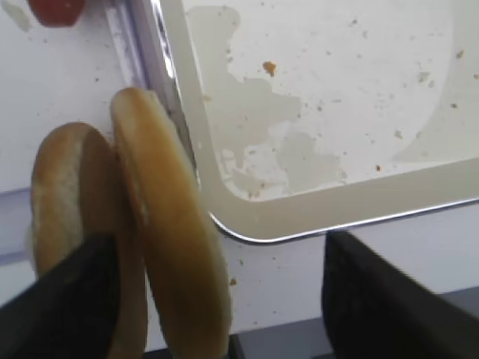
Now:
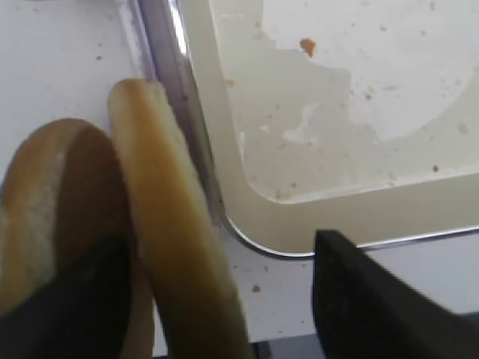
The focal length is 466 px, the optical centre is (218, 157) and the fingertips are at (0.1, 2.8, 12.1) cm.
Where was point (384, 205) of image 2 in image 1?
[338, 199]
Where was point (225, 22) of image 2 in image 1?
[203, 50]
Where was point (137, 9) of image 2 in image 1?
[131, 38]
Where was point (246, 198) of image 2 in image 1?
[223, 196]
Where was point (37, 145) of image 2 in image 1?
[59, 136]
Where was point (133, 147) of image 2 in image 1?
[135, 130]
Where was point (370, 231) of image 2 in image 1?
[329, 219]
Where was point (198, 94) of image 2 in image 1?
[182, 107]
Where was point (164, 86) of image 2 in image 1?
[157, 93]
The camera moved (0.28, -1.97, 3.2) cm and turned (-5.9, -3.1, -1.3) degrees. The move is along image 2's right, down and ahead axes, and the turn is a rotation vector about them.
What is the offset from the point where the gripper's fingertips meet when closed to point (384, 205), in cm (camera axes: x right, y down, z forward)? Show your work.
Match in image 1: (338, 199)
Lens distortion: small
Without the rotation = (338, 199) rotated by (5.9, 3.1, 1.3) degrees = (364, 154)
Disparity in y = 154 − 205 = -51 px
Pixels from centre = 154 − 157 = -3 px
Depth = (focal length × move down − pixels from centre × move ahead) ÷ disparity = (466 × (-1.97) − (-3) × 3.2) ÷ (-51) = (-918.02 − (-9.6)) ÷ (-51) = -908.42 ÷ (-51) = 17.8 cm
Right of the camera = (x − centre x) × depth ÷ focal length = (384 − 218) × 17.8 ÷ 466 = 6.3 cm
Down from the camera = (y − centre y) × depth ÷ focal length = (205 − 157) × 17.8 ÷ 466 = 1.8 cm
From the fingertips = (right, down, depth) − fingertips = (6.3, 1.8, 17.8) − (0.1, 2.8, 12.1) = (6.2, -1.0, 5.7) cm
If I closed now, would that point be between the fingertips? no
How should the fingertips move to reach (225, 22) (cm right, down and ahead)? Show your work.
Match in image 1: (203, 50)
Lens distortion: small
Without the rotation = (203, 50) rotated by (5.9, 3.1, 1.3) degrees = (231, -2)
Disparity in y = -2 − 22 = -24 px
Pixels from centre = -2 − 157 = -159 px
Depth = (focal length × move down − pixels from centre × move ahead) ÷ disparity = (466 × (-1.97) − (-159) × 3.2) ÷ (-24) = (-918.02 − (-508.8)) ÷ (-24) = -409.22 ÷ (-24) = 17.1 cm
Right of the camera = (x − centre x) × depth ÷ focal length = (225 − 218) × 17.1 ÷ 466 = 0.3 cm
Down from the camera = (y − centre y) × depth ÷ focal length = (22 − 157) × 17.1 ÷ 466 = -5.0 cm
From the fingertips = (right, down, depth) − fingertips = (0.3, -5.0, 17.1) − (0.1, 2.8, 12.1) = (0.2, -7.8, 5.0) cm
If I closed now, would that point be between the fingertips? no
